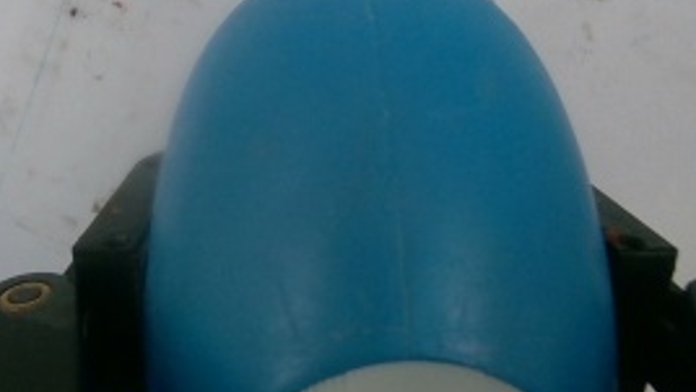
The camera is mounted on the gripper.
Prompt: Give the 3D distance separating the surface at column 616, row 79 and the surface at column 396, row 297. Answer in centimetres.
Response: Around 19.2 centimetres, point to point.

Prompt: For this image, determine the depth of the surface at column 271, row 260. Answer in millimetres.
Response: Somewhere near 69 millimetres.

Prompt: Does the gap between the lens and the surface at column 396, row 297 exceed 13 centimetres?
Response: No

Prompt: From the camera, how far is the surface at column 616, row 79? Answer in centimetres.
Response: 22.2 centimetres, roughly.

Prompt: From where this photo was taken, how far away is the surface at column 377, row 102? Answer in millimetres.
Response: Looks like 80 millimetres.

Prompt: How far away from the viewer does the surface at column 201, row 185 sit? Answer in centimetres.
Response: The camera is 7.7 centimetres from the surface at column 201, row 185.

